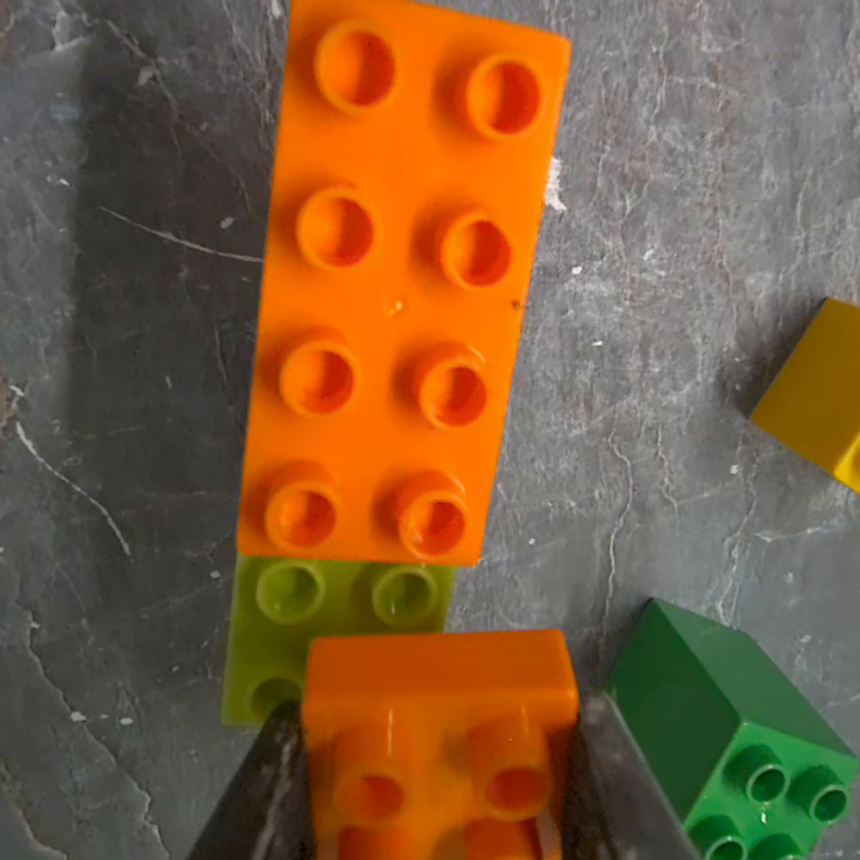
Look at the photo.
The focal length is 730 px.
Can you tell me which is farther away, the green brick at column 750, row 760 or the orange brick at column 424, row 94? -> the green brick
How wide is the orange brick at column 424, row 94, so I know how far to open the claw? -> 2.8 cm
Judging from the image, how far is the green brick at column 750, row 760 from the orange brick at column 424, row 94? -> 13.1 cm
What is the real-world size of the orange brick at column 424, row 94 at its longest? -> 5.8 cm
